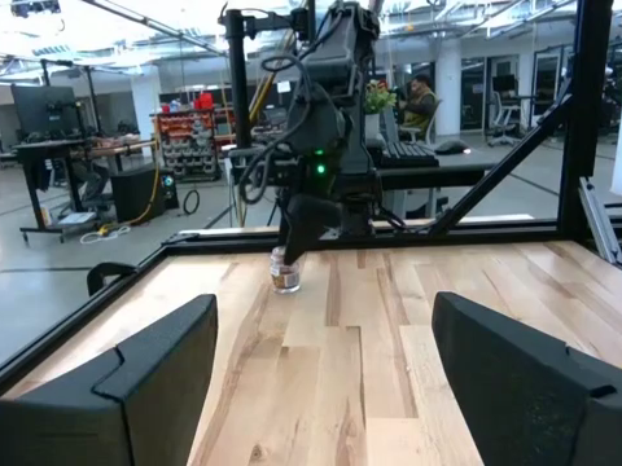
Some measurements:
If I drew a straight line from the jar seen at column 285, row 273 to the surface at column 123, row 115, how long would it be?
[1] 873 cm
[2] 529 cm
2

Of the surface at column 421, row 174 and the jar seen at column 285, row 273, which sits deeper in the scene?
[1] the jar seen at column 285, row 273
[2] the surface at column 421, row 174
2

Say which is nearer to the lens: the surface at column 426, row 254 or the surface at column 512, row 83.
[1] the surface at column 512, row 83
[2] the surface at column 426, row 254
2

